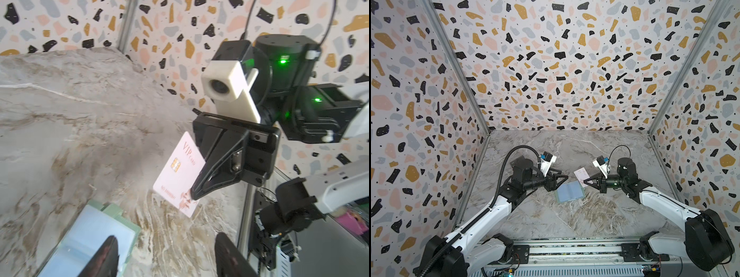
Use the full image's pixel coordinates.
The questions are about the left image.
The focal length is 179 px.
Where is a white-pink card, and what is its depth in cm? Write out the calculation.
Position in the image: (179, 171)
Endpoints: (170, 203), (200, 153)
Span in the image = sqrt((200 - 170)^2 + (203 - 153)^2) = 58 px
Actual span: about 5.3 cm
Depth = focal length * actual span / span in the image = 179 * 5.3 / 58 = 16.4 cm
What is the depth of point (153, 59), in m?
0.78
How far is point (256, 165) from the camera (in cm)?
21.4
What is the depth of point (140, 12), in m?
0.72
